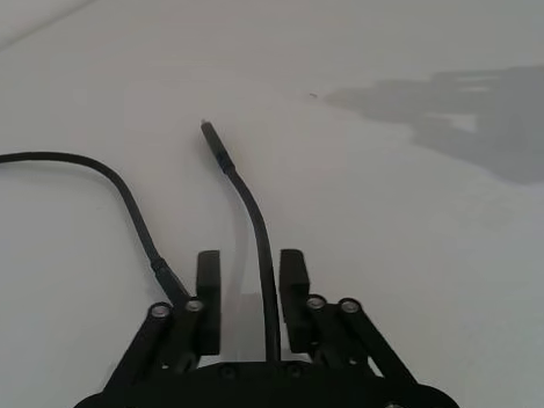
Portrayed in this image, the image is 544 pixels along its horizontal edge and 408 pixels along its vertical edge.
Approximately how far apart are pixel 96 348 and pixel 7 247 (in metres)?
0.081

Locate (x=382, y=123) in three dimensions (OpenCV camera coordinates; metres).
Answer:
(0.063, -0.046, 0.270)

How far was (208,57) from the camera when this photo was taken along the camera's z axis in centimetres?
34.2

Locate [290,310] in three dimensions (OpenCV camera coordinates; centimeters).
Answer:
(0.6, 3.5, 15.0)

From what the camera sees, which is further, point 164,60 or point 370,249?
point 164,60

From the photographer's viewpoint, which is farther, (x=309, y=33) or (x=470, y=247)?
(x=309, y=33)

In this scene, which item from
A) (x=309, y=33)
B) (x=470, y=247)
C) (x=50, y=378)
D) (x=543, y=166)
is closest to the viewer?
(x=50, y=378)

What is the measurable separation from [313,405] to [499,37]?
12.38 inches

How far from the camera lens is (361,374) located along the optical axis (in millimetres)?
110

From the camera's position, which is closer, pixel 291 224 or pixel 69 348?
pixel 69 348

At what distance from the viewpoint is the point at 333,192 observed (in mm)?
230

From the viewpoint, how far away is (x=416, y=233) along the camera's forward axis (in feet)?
0.687

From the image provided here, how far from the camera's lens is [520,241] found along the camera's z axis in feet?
0.669

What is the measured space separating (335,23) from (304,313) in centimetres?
28.1

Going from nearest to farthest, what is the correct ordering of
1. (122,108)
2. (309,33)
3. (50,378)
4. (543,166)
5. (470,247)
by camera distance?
(50,378)
(470,247)
(543,166)
(122,108)
(309,33)

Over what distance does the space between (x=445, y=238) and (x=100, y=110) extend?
22.6 cm

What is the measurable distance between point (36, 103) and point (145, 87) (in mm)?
78

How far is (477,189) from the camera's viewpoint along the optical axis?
22.7 cm

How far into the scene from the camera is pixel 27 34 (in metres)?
0.396

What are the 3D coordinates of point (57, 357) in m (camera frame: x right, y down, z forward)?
(-0.085, 0.061, 0.172)

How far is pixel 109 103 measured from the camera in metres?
0.305

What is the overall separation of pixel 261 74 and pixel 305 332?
218 mm

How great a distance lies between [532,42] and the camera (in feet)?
1.055
